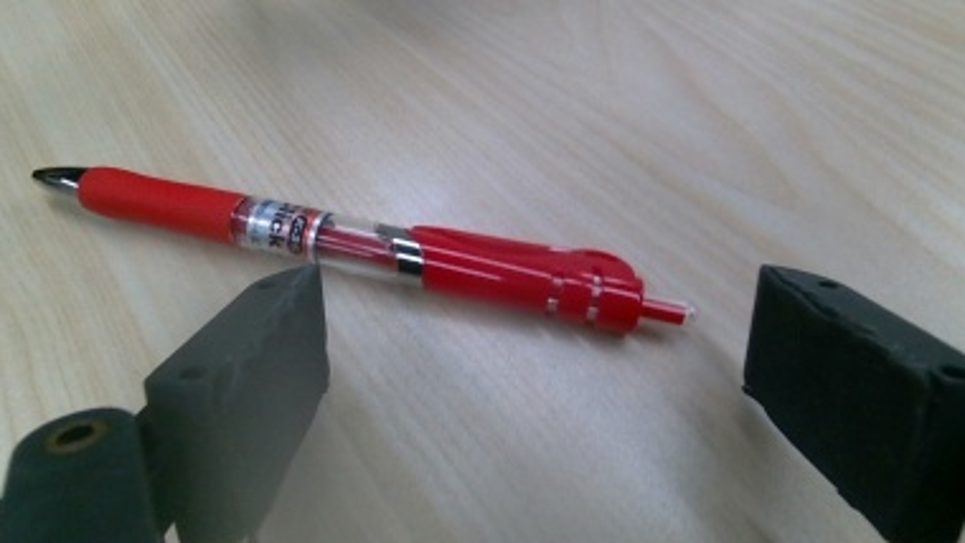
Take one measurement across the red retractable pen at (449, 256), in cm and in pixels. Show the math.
True size ≈ 14.0 cm
Endpoints: (67, 167), (690, 312)
Apparent size = √((690 - 67)² + (312 - 167)²) = 640 px
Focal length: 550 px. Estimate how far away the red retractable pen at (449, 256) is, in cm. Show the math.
Depth = focal length × true size / apparent size = 550 × 14.0 / 640 = 12.0 cm
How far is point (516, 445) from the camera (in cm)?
10.2
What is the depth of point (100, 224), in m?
0.128
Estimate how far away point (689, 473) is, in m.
0.099
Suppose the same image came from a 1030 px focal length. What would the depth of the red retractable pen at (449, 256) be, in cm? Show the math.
Depth = focal length × true size / apparent size = 1030 × 14.0 / 640 = 22.5 cm
